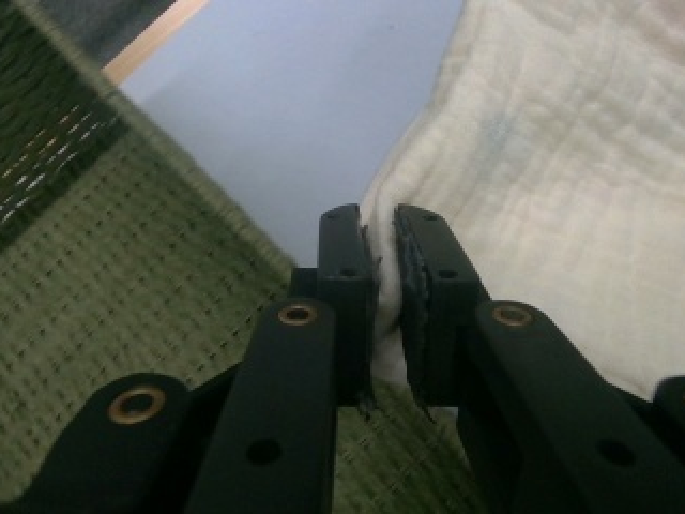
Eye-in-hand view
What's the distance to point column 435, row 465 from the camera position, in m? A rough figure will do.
It's 0.25 meters away.
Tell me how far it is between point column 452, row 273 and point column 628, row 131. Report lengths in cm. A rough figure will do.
They're about 20 centimeters apart.
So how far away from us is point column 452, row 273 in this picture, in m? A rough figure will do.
0.09 meters from the camera.
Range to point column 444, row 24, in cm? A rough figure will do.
It's roughly 32 centimeters from the lens.
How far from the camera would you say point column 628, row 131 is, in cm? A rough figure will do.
Its depth is about 23 centimeters.
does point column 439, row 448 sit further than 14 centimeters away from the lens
Yes
